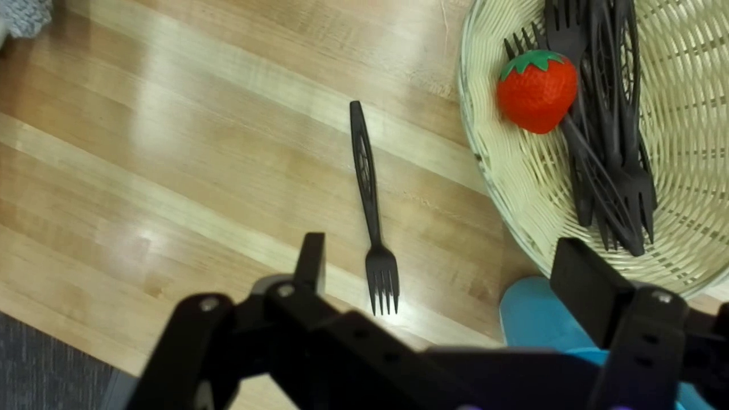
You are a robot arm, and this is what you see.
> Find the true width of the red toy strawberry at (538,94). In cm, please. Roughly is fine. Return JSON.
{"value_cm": 4}
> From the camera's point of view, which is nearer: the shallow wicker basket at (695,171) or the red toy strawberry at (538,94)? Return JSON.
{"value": "red toy strawberry"}
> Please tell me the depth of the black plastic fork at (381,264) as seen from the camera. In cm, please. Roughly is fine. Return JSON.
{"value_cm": 34}
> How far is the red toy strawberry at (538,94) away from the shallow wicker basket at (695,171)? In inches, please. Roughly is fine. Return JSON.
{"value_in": 5}
